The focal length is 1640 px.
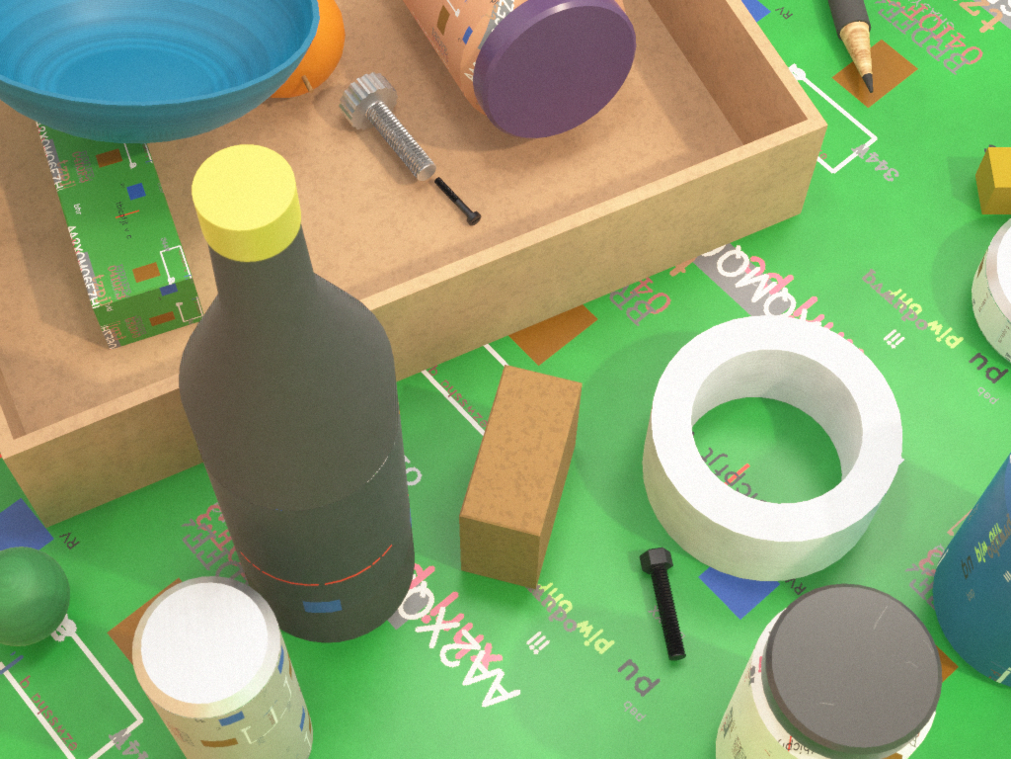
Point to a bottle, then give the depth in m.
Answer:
(295, 412), 0.545 m

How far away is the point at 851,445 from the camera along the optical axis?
74.5 cm

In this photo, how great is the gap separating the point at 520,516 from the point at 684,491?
0.249ft

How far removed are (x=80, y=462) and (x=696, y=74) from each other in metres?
0.381

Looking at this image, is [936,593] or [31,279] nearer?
[936,593]

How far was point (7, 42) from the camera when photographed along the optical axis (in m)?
0.771

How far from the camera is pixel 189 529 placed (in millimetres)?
749

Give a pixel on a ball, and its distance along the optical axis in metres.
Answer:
(31, 596), 0.693 metres

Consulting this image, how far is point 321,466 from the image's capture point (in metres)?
0.564

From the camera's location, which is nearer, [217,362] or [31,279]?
[217,362]

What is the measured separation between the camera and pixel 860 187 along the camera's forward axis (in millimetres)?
840

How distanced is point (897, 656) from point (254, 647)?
231 mm

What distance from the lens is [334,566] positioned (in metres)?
0.646

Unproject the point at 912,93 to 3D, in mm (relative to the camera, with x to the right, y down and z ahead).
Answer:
(216, -152, 868)

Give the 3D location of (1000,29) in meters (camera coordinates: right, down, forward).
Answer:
(0.269, -0.190, 0.888)

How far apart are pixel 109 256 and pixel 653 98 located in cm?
29.4

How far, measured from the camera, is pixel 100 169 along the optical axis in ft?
2.582

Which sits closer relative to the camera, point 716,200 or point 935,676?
point 935,676

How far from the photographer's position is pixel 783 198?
2.653ft
